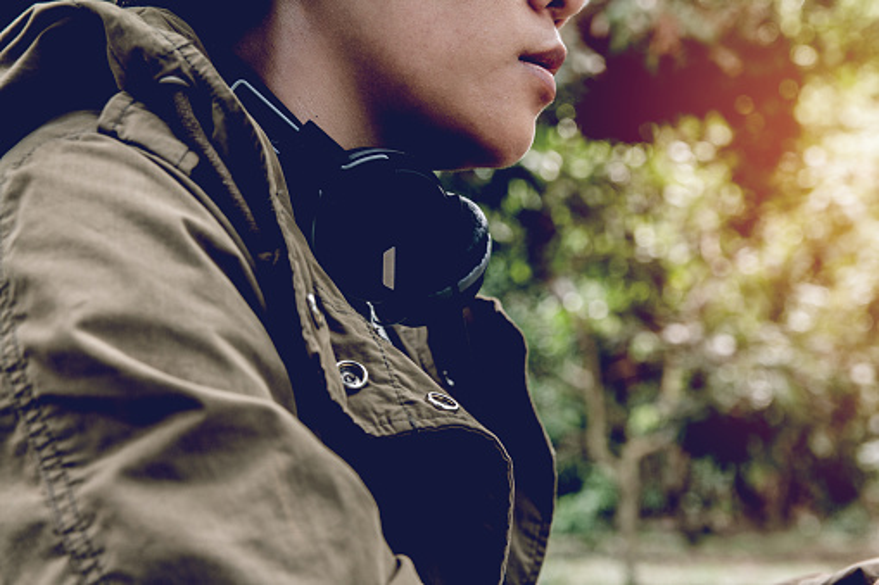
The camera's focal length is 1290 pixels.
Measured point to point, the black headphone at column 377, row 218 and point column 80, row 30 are 15.3 cm apart.
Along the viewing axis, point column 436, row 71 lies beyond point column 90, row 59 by 8.6 cm.
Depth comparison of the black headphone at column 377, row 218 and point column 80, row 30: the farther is the black headphone at column 377, row 218.
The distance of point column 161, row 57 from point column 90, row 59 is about 3.6 cm.
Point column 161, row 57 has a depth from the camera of 49.0 cm.
